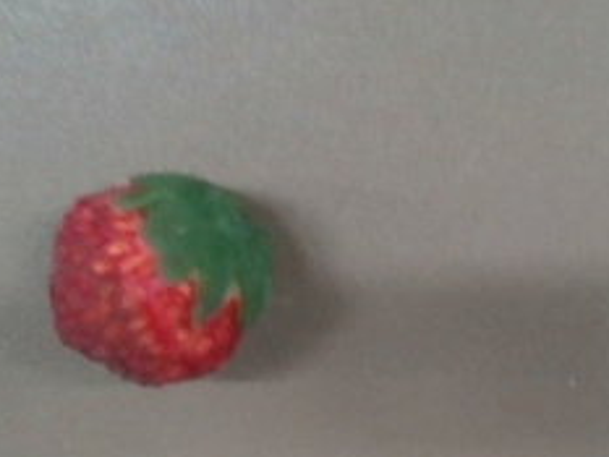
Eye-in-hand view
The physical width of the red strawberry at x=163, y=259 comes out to 32 mm.
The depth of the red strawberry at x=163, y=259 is 146 mm.
